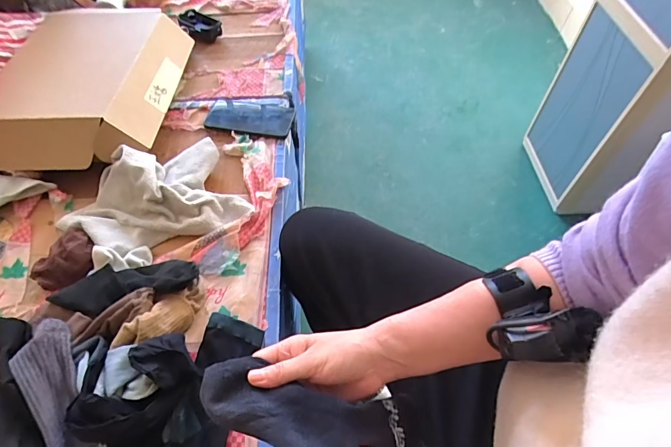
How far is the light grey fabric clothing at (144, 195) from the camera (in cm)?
62.5
